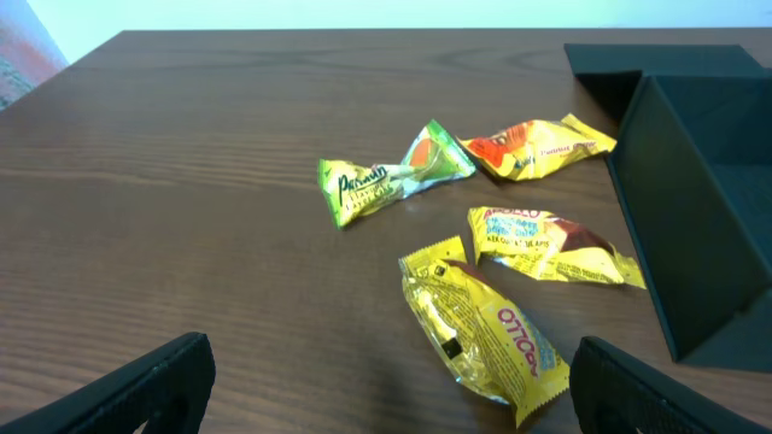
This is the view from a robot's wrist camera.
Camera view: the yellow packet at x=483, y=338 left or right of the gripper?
Going by the photo, right.

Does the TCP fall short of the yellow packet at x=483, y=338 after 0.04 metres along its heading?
yes

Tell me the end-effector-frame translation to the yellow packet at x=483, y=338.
It's 0.051 metres right, 0.076 metres down and 0.087 metres forward in the gripper's frame.

